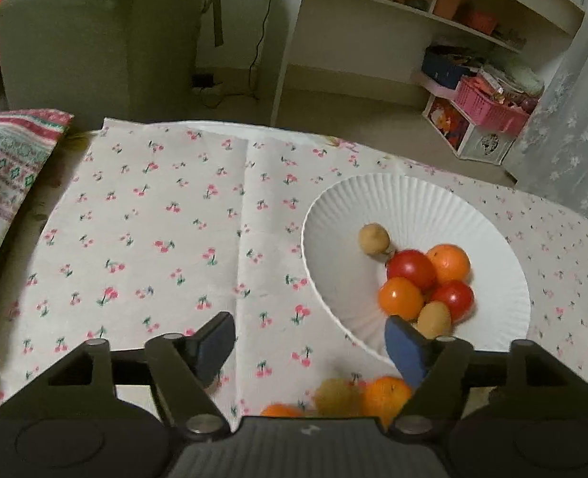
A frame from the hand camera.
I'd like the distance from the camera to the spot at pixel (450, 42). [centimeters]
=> about 117.0 centimeters
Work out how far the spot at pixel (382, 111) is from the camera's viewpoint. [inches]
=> about 51.4 inches
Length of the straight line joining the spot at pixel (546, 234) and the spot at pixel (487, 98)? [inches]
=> about 31.7 inches
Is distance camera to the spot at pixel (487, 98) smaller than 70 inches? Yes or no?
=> yes
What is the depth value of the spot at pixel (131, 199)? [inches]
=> about 12.3 inches
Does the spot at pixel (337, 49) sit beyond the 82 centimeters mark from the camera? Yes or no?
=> yes
